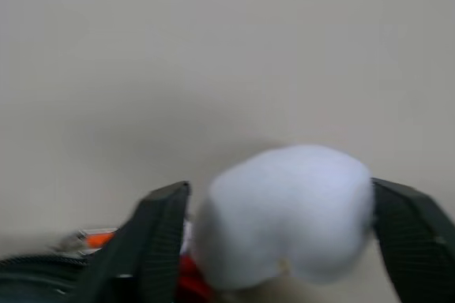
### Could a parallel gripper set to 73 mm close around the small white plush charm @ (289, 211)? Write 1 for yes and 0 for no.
1

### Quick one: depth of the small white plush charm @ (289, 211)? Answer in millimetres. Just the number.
86

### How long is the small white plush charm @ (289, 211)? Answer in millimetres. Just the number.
55

